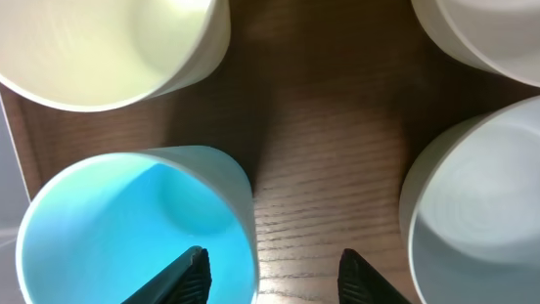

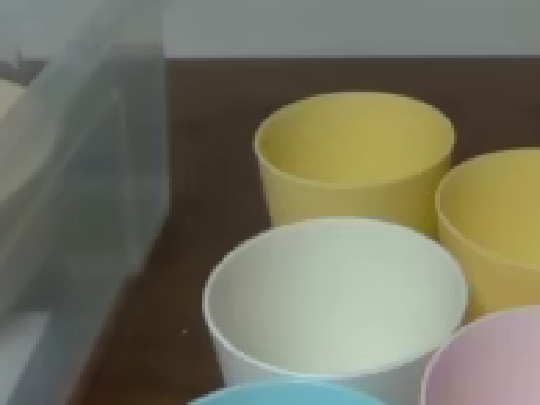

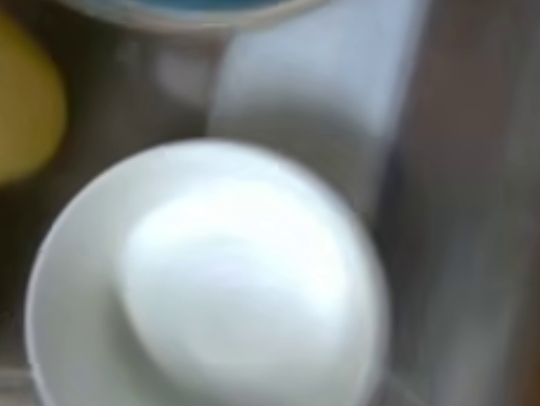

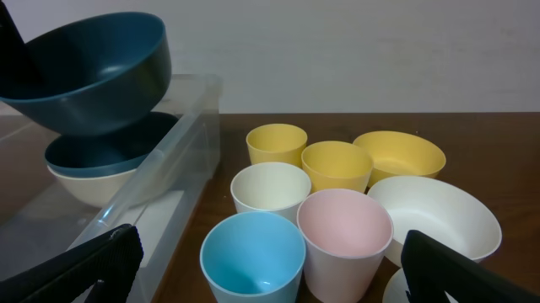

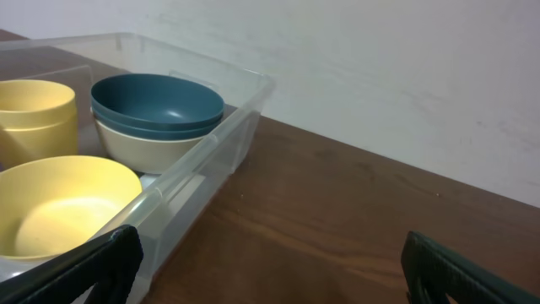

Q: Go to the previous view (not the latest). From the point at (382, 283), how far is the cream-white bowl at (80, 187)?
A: Roughly 33.6 centimeters
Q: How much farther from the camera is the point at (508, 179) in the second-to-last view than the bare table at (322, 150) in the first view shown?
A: 21.6 centimeters
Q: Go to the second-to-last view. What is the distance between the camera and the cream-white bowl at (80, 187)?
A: Roughly 30.8 centimeters
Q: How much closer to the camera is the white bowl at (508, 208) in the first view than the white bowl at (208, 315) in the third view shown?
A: 11.9 centimeters
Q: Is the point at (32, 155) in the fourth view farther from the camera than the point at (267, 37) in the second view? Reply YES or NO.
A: NO
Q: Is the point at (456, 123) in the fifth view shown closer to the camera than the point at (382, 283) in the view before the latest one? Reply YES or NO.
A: NO
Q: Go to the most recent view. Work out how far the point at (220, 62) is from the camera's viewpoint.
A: Roughly 42.4 centimeters
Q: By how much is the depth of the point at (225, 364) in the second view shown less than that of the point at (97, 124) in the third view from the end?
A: 7.2 centimeters
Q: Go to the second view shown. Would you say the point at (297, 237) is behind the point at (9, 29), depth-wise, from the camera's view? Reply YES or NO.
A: NO
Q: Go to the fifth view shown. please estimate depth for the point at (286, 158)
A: Roughly 50.4 centimeters
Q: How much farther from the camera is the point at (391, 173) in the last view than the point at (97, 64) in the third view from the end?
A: 22.0 centimeters
